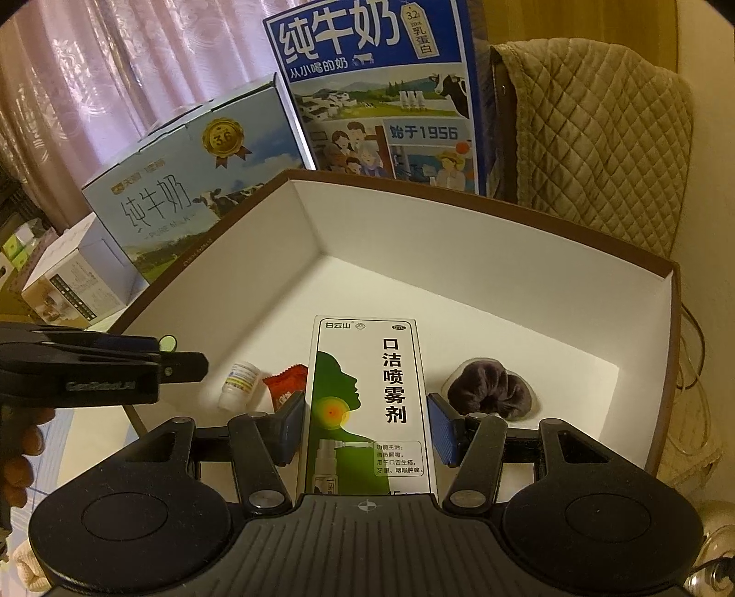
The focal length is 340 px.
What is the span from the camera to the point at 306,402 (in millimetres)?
132

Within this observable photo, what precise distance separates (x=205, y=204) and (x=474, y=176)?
31.4cm

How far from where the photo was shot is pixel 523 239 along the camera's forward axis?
210 millimetres

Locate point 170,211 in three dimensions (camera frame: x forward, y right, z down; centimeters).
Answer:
(36.0, -24.3, -13.2)

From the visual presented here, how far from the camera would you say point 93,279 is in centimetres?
39.7

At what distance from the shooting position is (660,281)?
152mm

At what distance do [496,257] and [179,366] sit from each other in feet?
0.75

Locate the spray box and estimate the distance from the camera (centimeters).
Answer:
(367, 404), 13.2 centimeters

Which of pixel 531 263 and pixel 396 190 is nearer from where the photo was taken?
pixel 531 263

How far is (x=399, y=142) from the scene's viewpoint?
0.34 meters

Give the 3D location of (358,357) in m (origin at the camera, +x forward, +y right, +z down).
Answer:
(0.149, -0.004, 0.017)

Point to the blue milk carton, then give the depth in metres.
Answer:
(376, 92), 0.304 metres

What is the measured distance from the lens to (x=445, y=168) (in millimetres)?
345

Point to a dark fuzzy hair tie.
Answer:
(491, 390)

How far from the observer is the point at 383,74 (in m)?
0.28

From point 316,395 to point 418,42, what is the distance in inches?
12.27

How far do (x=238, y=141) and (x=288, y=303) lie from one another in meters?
0.19

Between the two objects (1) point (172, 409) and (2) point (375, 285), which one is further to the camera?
(2) point (375, 285)

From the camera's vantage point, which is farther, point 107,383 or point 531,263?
point 531,263

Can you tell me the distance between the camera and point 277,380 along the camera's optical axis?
0.886 ft
